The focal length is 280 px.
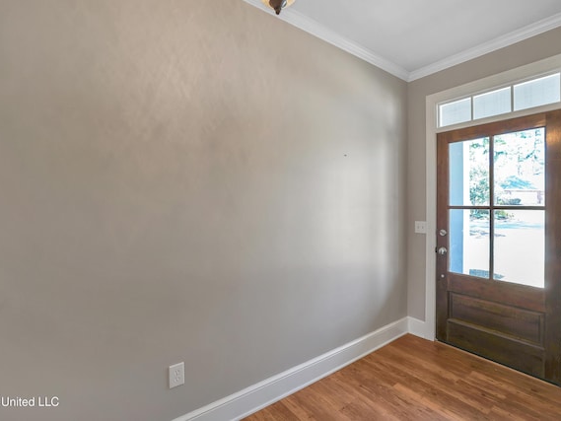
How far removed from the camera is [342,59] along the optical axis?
7.59ft

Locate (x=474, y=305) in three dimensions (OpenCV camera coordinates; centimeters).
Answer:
(173, 84, 242)

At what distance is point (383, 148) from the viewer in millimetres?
2671

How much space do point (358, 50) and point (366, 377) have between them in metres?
2.69

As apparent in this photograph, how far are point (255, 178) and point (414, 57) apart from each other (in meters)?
2.01

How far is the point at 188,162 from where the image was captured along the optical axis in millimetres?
1563

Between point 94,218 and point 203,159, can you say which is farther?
point 203,159

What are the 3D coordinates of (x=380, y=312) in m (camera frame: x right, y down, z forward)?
(0.96, 0.97, 2.64)

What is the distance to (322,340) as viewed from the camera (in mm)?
2183

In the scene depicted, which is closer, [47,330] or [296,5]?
[47,330]

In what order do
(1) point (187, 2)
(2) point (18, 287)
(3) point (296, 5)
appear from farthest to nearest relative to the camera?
(3) point (296, 5) > (1) point (187, 2) > (2) point (18, 287)

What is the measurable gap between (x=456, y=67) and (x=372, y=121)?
93cm

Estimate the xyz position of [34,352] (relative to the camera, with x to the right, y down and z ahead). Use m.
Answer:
(-1.03, 0.60, 1.20)

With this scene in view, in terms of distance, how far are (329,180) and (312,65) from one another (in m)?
0.89

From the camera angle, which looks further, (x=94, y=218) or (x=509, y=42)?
(x=509, y=42)

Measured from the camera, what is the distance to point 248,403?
5.83ft

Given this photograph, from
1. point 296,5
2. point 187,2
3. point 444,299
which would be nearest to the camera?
point 187,2

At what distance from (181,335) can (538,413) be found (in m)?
2.28

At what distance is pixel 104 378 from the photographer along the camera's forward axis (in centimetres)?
134

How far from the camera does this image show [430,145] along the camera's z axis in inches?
107

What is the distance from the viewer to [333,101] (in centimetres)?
226

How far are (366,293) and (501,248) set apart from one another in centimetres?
116

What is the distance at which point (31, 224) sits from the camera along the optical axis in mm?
1192
